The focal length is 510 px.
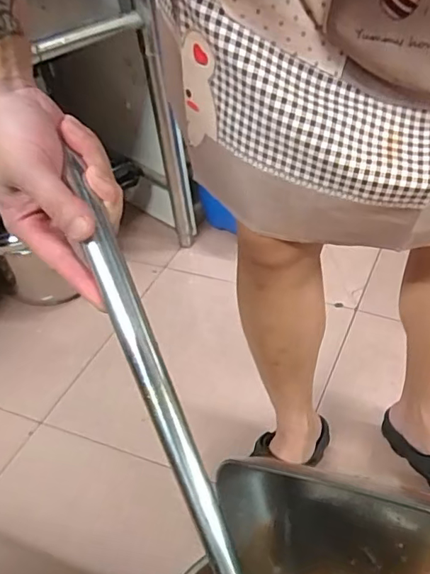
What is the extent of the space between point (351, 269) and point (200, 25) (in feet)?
2.678

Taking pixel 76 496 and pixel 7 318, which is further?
pixel 7 318

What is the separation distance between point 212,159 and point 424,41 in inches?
8.59

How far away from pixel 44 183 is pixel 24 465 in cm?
77.5

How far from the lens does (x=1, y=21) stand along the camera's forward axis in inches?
14.43

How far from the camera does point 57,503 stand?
35.52 inches

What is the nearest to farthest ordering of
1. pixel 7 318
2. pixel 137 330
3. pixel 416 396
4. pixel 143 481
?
pixel 137 330 → pixel 416 396 → pixel 143 481 → pixel 7 318

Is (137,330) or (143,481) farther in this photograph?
(143,481)

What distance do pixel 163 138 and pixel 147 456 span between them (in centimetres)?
68.8

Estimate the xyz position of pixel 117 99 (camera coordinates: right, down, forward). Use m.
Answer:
(-0.215, -0.415, 1.261)

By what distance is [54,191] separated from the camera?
1.101ft

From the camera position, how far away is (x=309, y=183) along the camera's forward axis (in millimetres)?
479

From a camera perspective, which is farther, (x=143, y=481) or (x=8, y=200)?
(x=143, y=481)

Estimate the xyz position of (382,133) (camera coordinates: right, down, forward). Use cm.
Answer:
(15.2, -13.3, 46.2)

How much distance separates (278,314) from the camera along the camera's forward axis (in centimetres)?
62.4

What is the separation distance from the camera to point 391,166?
45.1 cm

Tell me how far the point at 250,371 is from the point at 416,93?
2.375ft

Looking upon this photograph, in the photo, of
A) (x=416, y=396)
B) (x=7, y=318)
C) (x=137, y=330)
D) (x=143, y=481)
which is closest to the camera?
(x=137, y=330)

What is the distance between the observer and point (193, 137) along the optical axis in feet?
1.779

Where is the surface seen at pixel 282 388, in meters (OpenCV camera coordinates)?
(0.102, 0.156, 0.729)

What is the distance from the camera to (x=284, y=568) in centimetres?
38.8

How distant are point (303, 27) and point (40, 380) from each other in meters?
0.874

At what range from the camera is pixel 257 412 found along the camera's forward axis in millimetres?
1028
